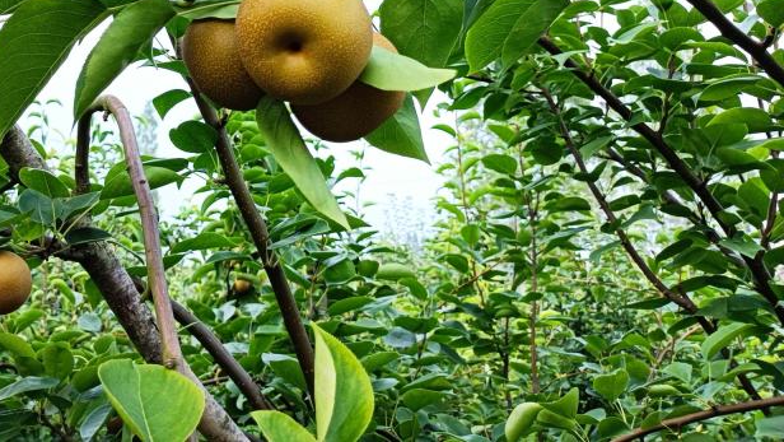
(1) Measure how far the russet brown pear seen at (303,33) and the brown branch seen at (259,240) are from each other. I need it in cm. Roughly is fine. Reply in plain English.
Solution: The brown branch seen at (259,240) lies at a distance from the russet brown pear seen at (303,33) of about 51 cm.
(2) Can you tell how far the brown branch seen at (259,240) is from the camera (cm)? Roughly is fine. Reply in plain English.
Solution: The range from the camera to the brown branch seen at (259,240) is 121 cm.
